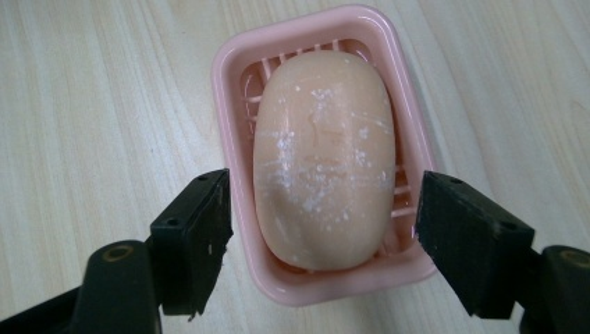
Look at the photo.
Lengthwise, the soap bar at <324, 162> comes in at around 8.9 cm.
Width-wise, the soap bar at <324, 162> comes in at 5.6 cm.
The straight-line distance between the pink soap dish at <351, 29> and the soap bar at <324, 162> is 6.5 cm.
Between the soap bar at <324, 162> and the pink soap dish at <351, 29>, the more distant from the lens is the pink soap dish.
